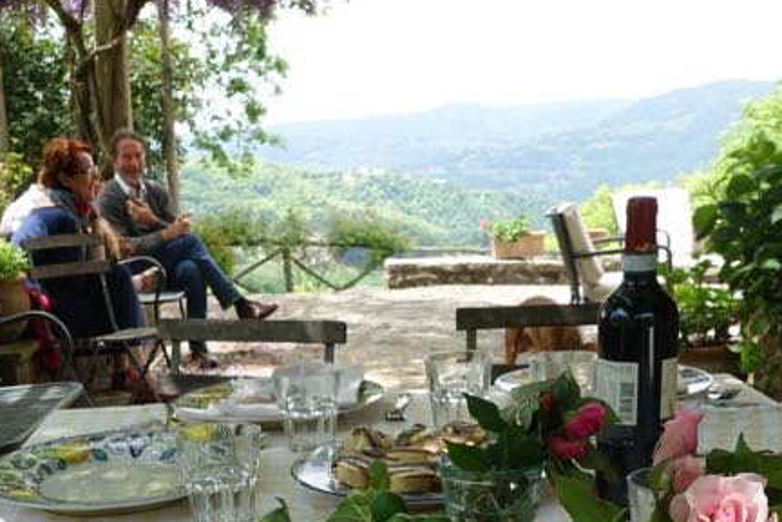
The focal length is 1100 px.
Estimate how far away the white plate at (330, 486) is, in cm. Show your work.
Edges: (291, 473), (443, 506)
Real size ≈ 18.0 cm
Size in pixels = √((443 - 291)² + (506 - 473)²) = 156 px
Distance = focal length × real size / size in pixels = 1100 × 18.0 / 156 = 126.9 cm
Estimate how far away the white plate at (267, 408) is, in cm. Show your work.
Edges: (174, 402), (380, 404)
Real size ≈ 31.7 cm
Size in pixels = √((380 - 174)² + (404 - 402)²) = 206 px
Distance = focal length × real size / size in pixels = 1100 × 31.7 / 206 = 169.3 cm
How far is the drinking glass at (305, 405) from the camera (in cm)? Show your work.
Edges: (303, 362), (314, 457)
Real size ≈ 12.7 cm
Size in pixels = √((314 - 303)² + (457 - 362)²) = 96 px
Distance = focal length × real size / size in pixels = 1100 × 12.7 / 96 = 145.5 cm
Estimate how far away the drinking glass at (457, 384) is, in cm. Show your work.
Edges: (457, 351), (457, 423)
Real size ≈ 10.1 cm
Size in pixels = 423 - 351 = 72 px
Distance = focal length × real size / size in pixels = 1100 × 10.1 / 72 = 154.3 cm
